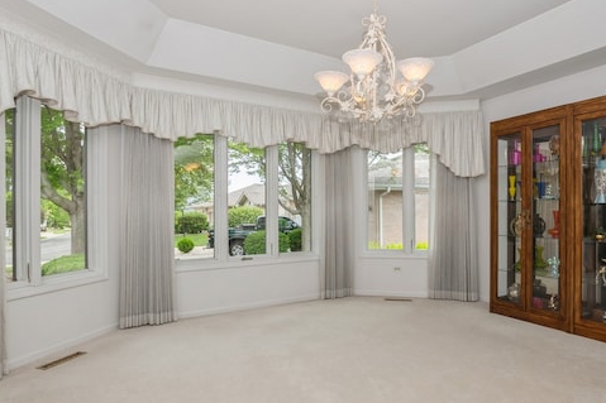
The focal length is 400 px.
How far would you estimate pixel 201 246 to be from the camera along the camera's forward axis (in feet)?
15.8

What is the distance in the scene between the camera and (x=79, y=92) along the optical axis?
3574mm

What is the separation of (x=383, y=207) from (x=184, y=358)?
3.35 meters

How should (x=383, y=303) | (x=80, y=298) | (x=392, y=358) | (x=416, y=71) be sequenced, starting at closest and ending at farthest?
(x=416, y=71) < (x=392, y=358) < (x=80, y=298) < (x=383, y=303)

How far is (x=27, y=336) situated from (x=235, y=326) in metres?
1.72

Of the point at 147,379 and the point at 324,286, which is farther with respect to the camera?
the point at 324,286

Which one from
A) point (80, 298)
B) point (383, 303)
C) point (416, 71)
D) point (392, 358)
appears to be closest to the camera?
point (416, 71)

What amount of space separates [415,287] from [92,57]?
4.47 m

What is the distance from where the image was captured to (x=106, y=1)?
3.33m

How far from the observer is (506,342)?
11.1 feet

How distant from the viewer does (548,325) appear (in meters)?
3.76

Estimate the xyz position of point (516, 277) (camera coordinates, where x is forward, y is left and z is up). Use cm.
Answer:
(422, -236, -84)

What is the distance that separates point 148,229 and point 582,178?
428 centimetres

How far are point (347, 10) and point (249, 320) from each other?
3195 mm

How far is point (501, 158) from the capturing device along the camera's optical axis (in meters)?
4.49

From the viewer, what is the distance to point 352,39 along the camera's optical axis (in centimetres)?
413

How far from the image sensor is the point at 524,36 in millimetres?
3733

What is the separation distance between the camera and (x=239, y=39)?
4219 mm

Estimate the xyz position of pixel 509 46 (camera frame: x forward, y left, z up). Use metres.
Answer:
(3.90, -2.04, 1.53)

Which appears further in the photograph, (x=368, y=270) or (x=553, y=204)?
(x=368, y=270)

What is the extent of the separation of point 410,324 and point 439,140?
2377mm

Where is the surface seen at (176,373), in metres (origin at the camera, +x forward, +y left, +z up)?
(2.94, 0.92, -1.26)

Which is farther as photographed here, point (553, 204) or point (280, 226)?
point (280, 226)
